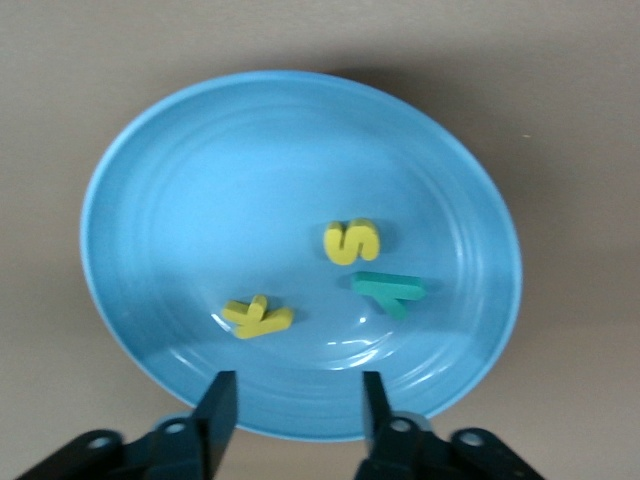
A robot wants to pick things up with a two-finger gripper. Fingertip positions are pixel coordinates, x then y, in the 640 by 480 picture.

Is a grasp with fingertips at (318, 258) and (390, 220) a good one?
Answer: Yes

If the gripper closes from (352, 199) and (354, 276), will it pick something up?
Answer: No

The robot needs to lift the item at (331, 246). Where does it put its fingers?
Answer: [[322, 264], [386, 213]]

